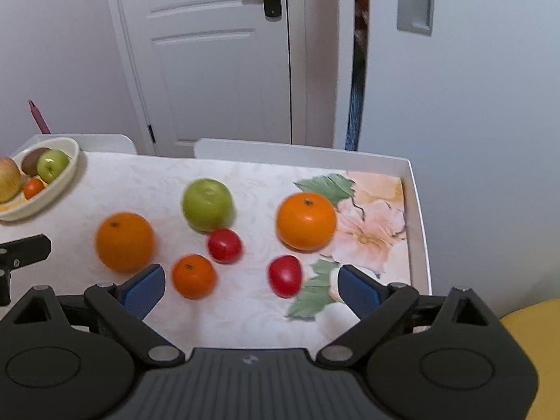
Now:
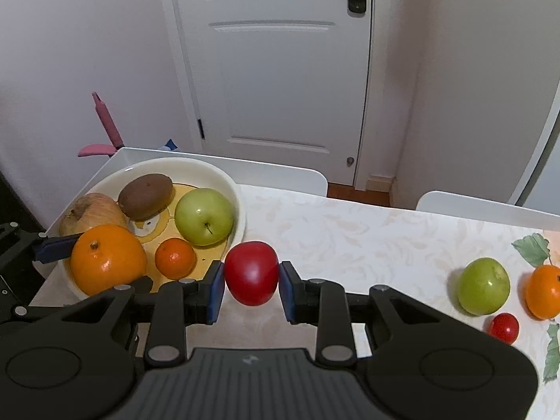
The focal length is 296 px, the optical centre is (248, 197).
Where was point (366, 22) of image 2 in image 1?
[282, 24]
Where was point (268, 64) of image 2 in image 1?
[201, 72]
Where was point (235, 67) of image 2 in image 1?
[175, 76]
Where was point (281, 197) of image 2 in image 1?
[110, 157]
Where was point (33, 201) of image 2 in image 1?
out of view
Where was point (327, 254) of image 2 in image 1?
[117, 188]
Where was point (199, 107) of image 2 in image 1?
[149, 115]
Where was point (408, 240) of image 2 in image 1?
[179, 179]
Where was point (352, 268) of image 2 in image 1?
[127, 196]
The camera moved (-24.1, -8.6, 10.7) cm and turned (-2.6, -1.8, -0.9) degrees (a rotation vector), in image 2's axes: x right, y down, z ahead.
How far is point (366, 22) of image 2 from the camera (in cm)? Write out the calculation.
Match in image 1: (282, 24)
Lens distortion: too large to triangulate
Estimated depth ~ 84.8 cm
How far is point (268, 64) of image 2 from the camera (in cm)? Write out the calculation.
Match in image 1: (201, 72)
Lens distortion: too large to triangulate
Estimated depth ~ 109.4 cm
